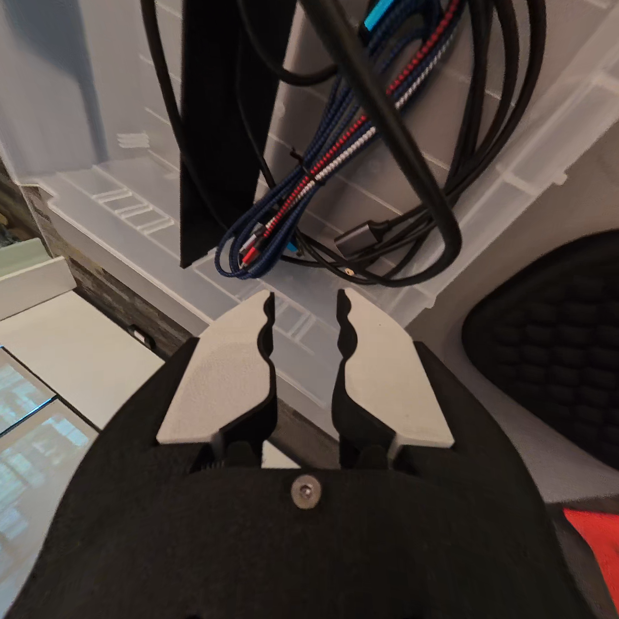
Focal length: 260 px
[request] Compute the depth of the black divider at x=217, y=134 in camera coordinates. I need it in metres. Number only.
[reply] 0.142
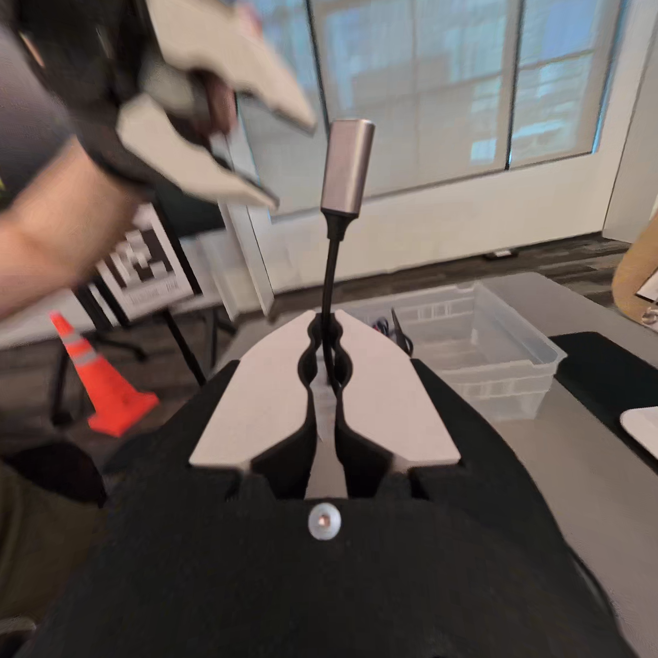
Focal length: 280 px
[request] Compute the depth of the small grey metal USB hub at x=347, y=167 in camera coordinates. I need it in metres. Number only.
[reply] 0.104
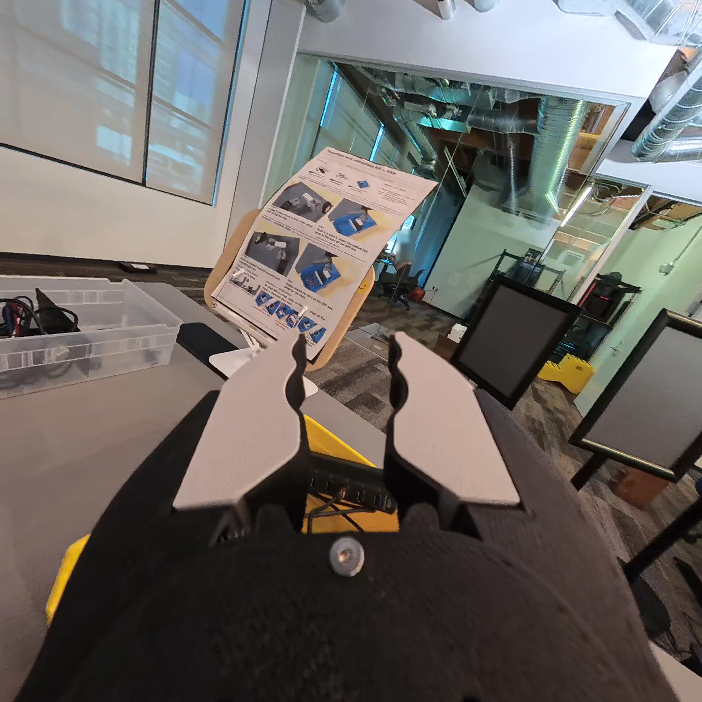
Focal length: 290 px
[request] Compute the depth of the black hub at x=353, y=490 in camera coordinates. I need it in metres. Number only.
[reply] 0.384
